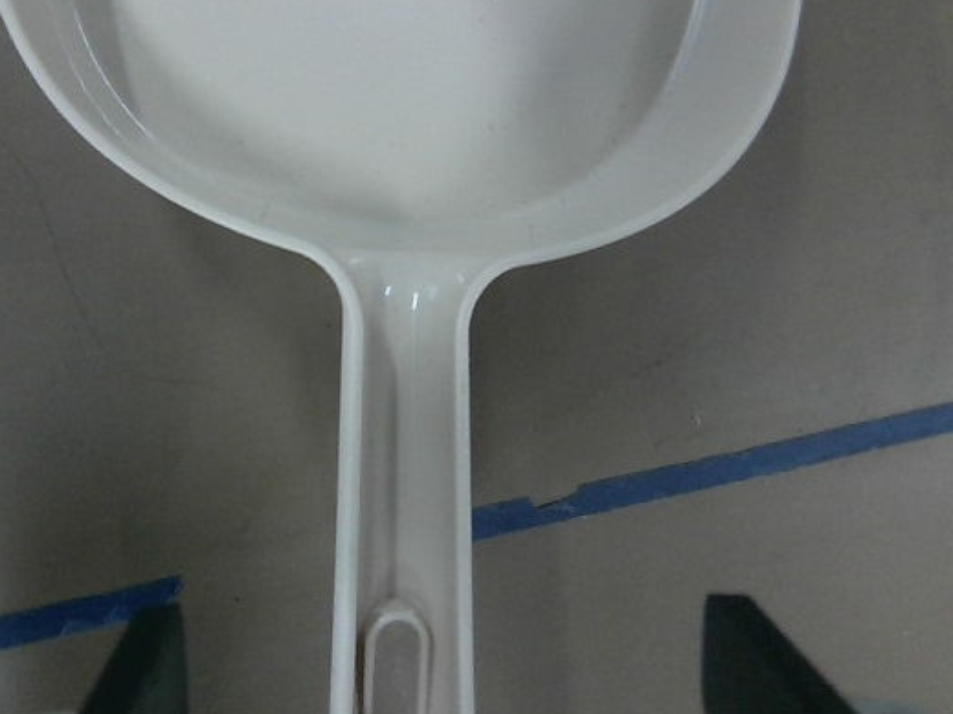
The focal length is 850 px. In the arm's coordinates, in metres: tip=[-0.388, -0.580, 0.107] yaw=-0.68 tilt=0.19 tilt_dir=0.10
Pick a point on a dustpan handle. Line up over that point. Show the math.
Dustpan handle: at (403, 479)
Spot straight below the gripper: (407, 573)
Offset right in the image: about 0.000 m
Offset up in the image: about 0.021 m
Image right, in the arm's axes = (cos(yaw), sin(yaw)) = (cos(-0.68), sin(-0.68)) = (0.778, -0.629)
Image up, in the arm's axes = (-sin(yaw), cos(yaw)) = (0.629, 0.778)
Move = offset right * image right + offset up * image up = 0.000 * (0.778, -0.629) + 0.021 * (0.629, 0.778) = (0.013, 0.016) m
Goal = tip + move = (-0.388, -0.580) + (0.013, 0.016) = (-0.375, -0.564) m
Length of the move = sqrt(0.013^2 + 0.016^2) = 0.021 m
Already lined up (within 0.02 m)? 0.021 >= 0.02, so no
